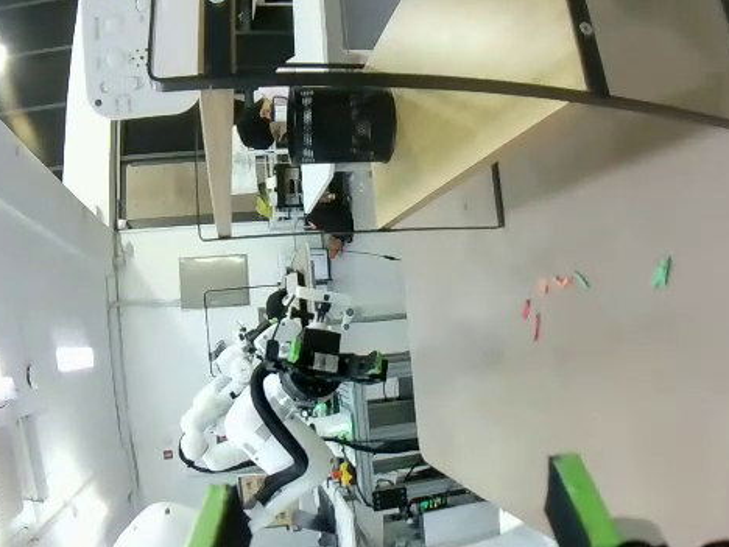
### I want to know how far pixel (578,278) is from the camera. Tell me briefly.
I'd estimate 0.532 m.

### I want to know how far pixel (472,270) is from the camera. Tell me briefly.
I'd estimate 0.779 m.

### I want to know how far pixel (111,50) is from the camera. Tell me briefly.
I'd estimate 0.268 m.

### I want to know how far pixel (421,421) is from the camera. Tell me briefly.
I'd estimate 1.026 m.

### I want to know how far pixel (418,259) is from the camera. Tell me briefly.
I'd estimate 0.996 m.

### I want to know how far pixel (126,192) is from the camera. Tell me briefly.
I'd estimate 6.016 m.

